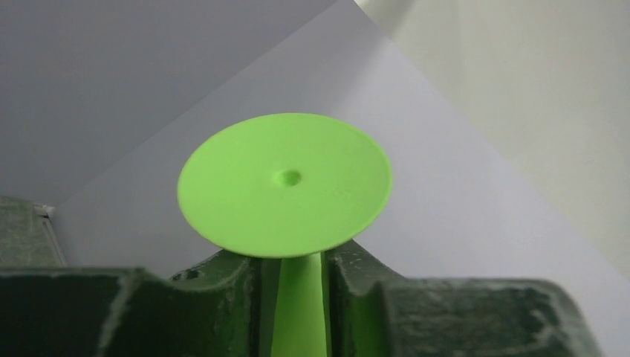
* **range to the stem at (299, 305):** 4.5 in
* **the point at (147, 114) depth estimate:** 27.7 in
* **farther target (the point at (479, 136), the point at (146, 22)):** the point at (479, 136)
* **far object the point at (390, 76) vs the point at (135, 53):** the point at (390, 76)
